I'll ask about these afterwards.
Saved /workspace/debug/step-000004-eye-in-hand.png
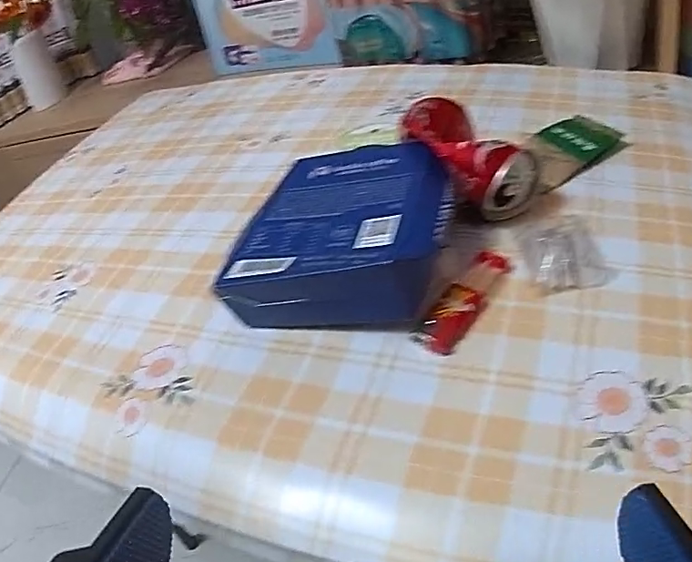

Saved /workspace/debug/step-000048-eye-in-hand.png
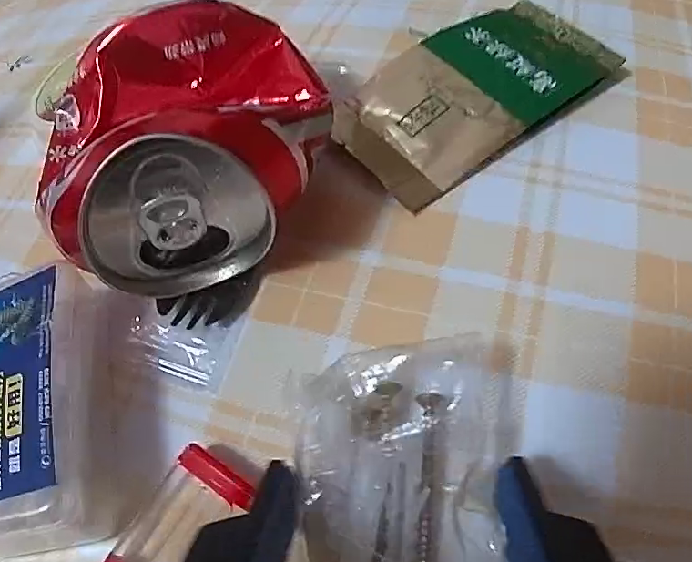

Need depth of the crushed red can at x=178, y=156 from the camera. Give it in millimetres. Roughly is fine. 127 millimeters.
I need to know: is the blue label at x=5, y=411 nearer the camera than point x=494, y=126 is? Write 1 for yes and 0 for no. 1
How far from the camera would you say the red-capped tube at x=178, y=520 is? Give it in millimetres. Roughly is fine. 128 millimeters.
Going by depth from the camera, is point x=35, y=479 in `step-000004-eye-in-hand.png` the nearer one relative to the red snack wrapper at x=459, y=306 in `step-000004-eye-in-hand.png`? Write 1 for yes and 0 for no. 0
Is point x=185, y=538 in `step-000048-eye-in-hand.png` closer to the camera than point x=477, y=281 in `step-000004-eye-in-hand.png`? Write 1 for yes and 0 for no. 1
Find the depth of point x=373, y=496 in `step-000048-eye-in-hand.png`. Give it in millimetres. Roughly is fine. 126 millimeters.
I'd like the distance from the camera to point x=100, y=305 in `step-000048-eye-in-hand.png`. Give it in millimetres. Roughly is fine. 172 millimeters.
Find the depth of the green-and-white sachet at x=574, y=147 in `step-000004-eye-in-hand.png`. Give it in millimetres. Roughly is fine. 431 millimeters.
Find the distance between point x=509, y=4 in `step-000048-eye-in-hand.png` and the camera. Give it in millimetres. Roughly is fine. 240 millimeters.
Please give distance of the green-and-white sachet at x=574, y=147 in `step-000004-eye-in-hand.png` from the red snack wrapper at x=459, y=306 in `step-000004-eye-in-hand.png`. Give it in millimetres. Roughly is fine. 211 millimeters.
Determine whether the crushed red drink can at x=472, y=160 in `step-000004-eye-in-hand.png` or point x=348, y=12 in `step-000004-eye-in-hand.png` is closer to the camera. The crushed red drink can at x=472, y=160 in `step-000004-eye-in-hand.png`.
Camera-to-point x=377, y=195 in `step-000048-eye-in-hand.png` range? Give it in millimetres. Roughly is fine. 179 millimeters.
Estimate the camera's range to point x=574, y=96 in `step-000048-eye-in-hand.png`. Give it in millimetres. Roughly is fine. 186 millimeters.
